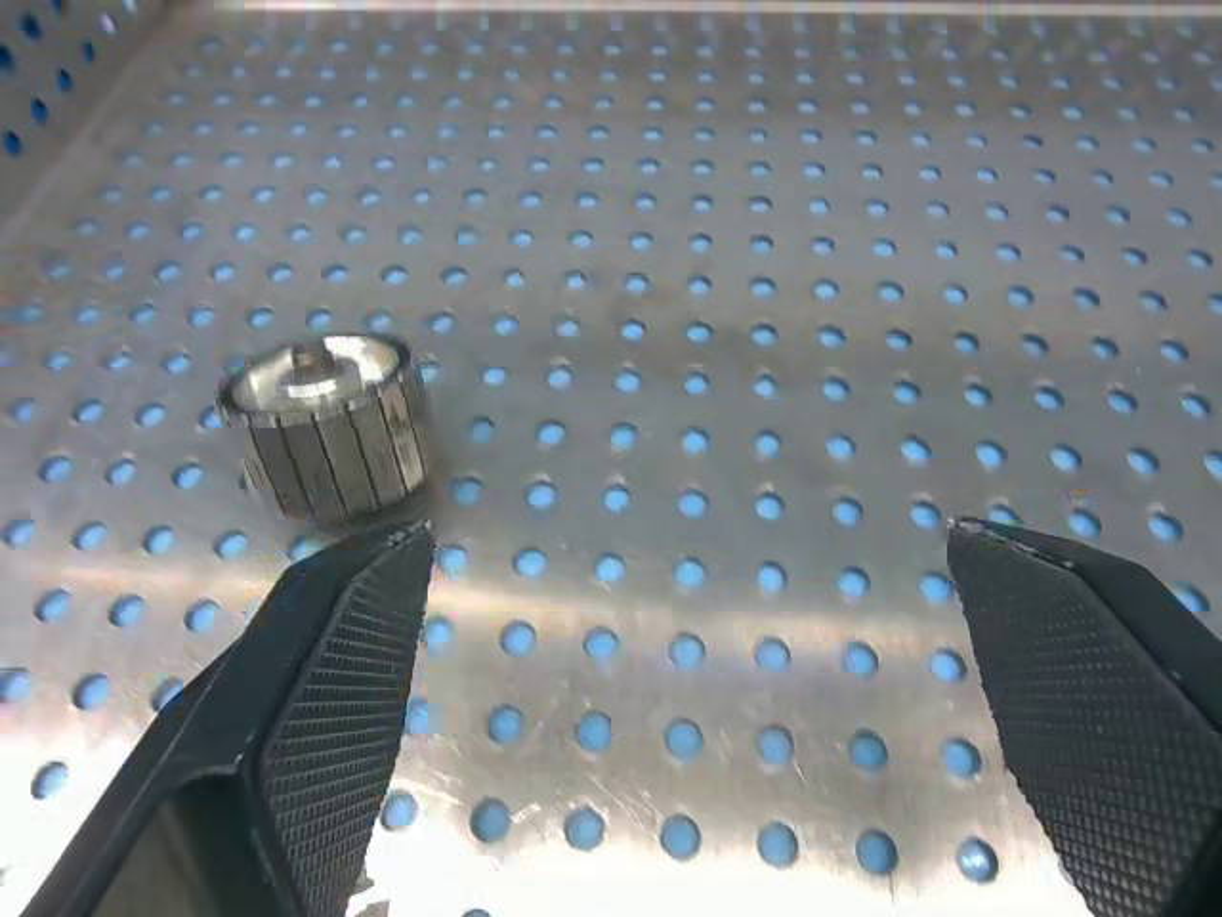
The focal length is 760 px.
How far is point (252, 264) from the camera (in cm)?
23.6
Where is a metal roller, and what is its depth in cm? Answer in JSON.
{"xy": [329, 409], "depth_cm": 16.1}
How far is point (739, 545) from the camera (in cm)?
17.8
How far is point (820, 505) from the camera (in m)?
0.183
